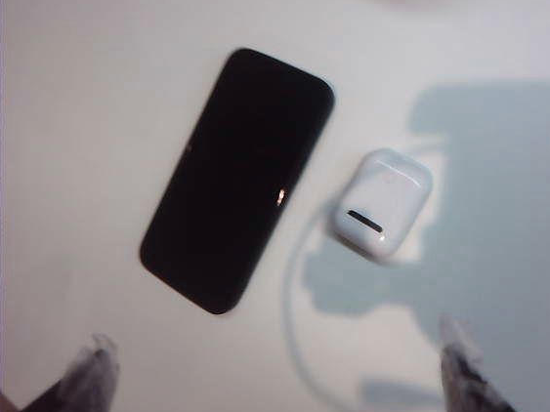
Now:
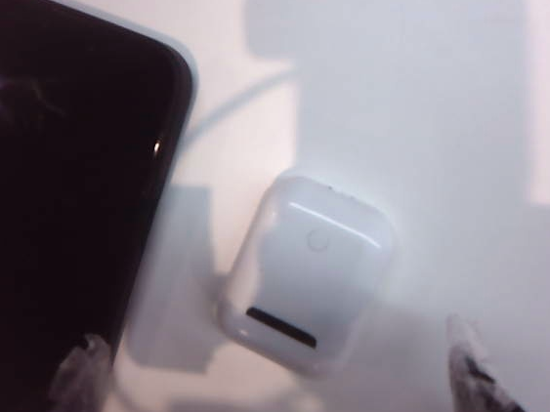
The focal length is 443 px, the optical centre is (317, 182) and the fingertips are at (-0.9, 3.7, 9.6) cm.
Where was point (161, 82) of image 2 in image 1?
[319, 98]
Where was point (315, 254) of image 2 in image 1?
[386, 185]
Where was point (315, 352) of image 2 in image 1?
[380, 235]
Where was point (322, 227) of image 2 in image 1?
[393, 173]
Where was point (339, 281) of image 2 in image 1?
[397, 200]
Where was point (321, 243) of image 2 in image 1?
[390, 180]
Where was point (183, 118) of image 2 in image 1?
[325, 118]
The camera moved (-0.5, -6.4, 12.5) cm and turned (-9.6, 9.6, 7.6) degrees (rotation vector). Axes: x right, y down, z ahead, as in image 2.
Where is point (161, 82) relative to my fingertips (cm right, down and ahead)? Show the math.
Match in image 1: (319, 98)
Lens distortion: small
Corrected for the turn = (319, 98) rotated by (9.6, -9.6, -7.6) degrees = (225, 21)
Shift in x = 225 − 161 = 64 px
Pixels from centre = 225 − 317 = -92 px
Depth = (focal length × move right − pixels from centre × move ahead) / shift = (443 × (-0.5) − (-92) × 12.5) / 64 = (-221.5 − (-1150)) / 64 = 928.5 / 64 = 14.5 cm
Right of the camera = (x − centre x) × depth / focal length = (161 − 317) × 14.5 / 443 = -5.1 cm
Down from the camera = (y − centre y) × depth / focal length = (82 − 182) × 14.5 / 443 = -3.3 cm
Offset = (right, down, depth) − fingertips = (-5.1, -3.3, 14.5) − (-0.9, 3.7, 9.6) = (-4.2, -7.0, 4.9) cm
If I closed now, would that point be between the fingertips? no
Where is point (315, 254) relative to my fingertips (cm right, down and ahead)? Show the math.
Match in image 1: (386, 185)
Lens distortion: small
Corrected for the turn = (386, 185) rotated by (9.6, -9.6, -7.6) degrees = (307, 106)
Shift in y = 106 − 254 = -148 px
Pixels from centre = 106 − 182 = -76 px
Depth = (focal length × move down − pixels from centre × move ahead) / shift = (443 × (-6.4) − (-76) × 12.5) / (-148) = (-2835.2 − (-950)) / (-148) = -1885.2 / (-148) = 12.7 cm
Right of the camera = (x − centre x) × depth / focal length = (315 − 317) × 12.7 / 443 = -0.1 cm
Down from the camera = (y − centre y) × depth / focal length = (254 − 182) × 12.7 / 443 = 2.1 cm
Offset = (right, down, depth) − fingertips = (-0.1, 2.1, 12.7) − (-0.9, 3.7, 9.6) = (0.8, -1.6, 3.1) cm
If I closed now, would that point be between the fingertips? no
